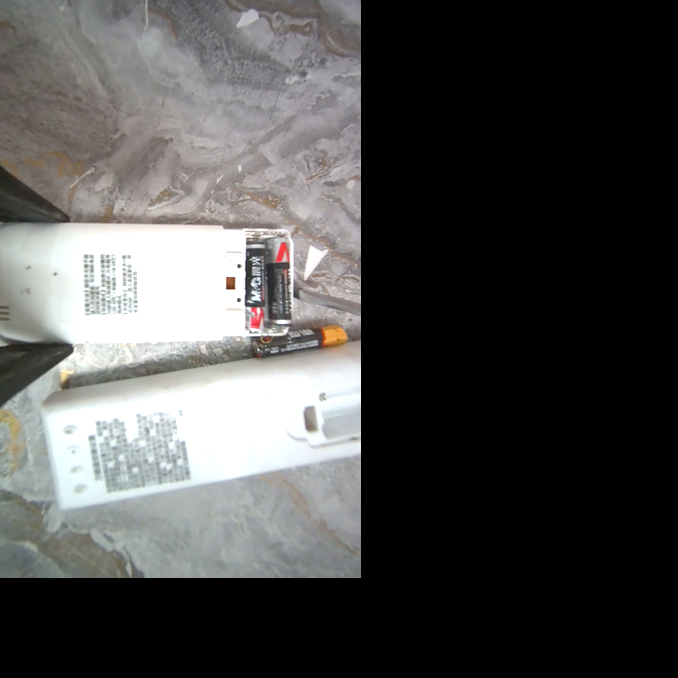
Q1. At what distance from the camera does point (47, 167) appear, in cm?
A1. 10.1 centimetres.

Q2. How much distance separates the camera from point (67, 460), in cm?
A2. 8.5 centimetres.

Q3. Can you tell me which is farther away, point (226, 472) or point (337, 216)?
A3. Point (337, 216).

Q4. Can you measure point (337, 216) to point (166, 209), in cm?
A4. 8.8 centimetres.

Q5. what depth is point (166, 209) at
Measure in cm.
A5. 10.5 centimetres.

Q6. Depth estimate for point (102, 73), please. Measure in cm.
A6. 10.2 centimetres.

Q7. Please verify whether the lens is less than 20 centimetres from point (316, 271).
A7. Yep.

